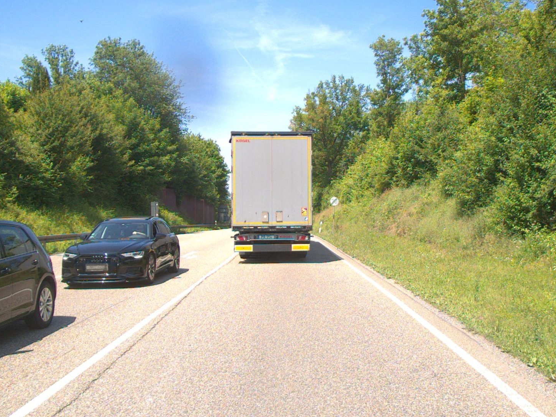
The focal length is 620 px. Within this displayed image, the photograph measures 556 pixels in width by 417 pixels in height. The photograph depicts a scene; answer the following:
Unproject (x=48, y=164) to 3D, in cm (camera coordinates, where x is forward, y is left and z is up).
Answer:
(3781, 1380, 253)

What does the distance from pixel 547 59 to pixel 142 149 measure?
139ft

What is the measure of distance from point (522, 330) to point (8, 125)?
34466 millimetres

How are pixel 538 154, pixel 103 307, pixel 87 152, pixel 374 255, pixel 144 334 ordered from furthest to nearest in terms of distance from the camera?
1. pixel 87 152
2. pixel 374 255
3. pixel 538 154
4. pixel 103 307
5. pixel 144 334

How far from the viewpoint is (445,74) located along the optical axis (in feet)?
125

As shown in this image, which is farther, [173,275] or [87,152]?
[87,152]

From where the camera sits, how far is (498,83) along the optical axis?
83.2ft

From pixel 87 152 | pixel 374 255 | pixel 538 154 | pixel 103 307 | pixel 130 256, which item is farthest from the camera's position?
pixel 87 152

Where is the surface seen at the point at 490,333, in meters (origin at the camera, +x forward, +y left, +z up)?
(7.23, -2.52, -1.41)

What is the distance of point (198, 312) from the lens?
9334 mm

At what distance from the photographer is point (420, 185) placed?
2995 centimetres

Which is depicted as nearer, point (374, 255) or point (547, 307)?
point (547, 307)

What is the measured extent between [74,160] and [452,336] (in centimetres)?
3596

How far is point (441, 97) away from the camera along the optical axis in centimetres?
3738

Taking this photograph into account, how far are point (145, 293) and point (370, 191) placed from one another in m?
32.8

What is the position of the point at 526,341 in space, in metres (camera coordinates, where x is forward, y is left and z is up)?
(6.64, -2.71, -1.39)

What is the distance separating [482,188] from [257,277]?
34.0 feet

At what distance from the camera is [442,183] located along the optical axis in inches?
1058

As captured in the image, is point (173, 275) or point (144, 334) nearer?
point (144, 334)

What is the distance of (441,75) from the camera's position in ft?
124

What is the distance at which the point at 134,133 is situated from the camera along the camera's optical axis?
5637 centimetres

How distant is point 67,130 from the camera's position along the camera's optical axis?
40.2 metres

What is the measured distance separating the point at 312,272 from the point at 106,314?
7.34m
